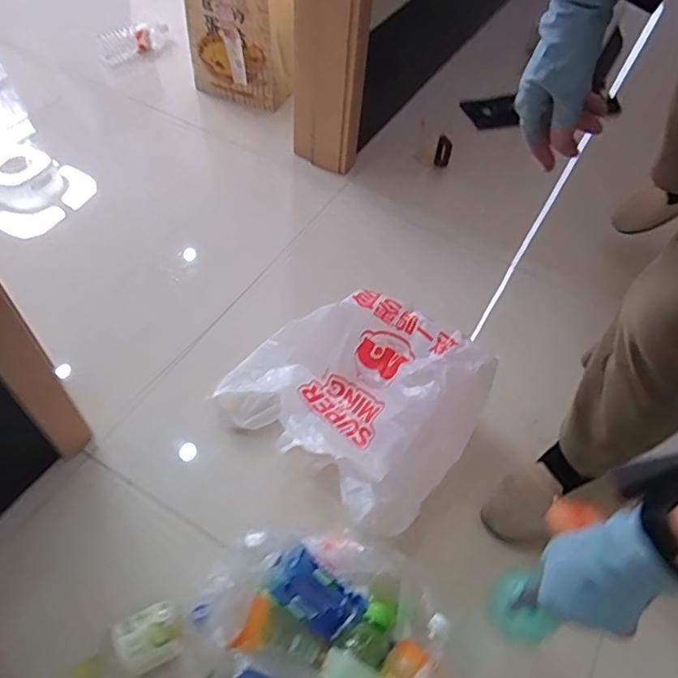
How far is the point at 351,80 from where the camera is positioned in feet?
3.883

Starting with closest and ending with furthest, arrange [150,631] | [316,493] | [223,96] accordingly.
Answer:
[150,631]
[316,493]
[223,96]

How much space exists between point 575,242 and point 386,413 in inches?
26.42

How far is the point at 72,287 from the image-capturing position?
112.0cm

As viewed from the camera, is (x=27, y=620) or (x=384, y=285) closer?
(x=27, y=620)

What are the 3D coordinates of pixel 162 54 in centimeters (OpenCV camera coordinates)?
(-55.2, -88.9, 173.6)

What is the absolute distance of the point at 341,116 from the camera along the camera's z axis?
4.073ft

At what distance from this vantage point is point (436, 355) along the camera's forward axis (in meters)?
0.853

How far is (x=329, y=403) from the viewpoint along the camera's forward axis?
94.8 cm

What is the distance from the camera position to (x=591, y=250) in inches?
48.11

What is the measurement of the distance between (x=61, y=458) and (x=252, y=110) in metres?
1.005

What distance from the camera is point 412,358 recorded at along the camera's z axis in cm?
89.0

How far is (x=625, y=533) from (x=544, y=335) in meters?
0.825

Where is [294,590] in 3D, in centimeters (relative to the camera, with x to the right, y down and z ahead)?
(-5.3, 30.3, 67.0)

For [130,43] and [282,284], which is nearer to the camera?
[282,284]

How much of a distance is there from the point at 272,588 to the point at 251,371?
1.359 ft

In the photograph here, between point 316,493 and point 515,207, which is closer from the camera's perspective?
point 316,493

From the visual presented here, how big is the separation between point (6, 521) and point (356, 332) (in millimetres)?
606

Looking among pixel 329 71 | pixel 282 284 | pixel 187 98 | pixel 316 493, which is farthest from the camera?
pixel 187 98

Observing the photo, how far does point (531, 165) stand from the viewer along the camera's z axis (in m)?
1.614

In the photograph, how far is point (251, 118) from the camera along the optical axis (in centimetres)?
144.4

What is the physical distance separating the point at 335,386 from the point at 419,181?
2.596ft

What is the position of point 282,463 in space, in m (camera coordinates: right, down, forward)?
(-0.100, 0.221, 0.985)
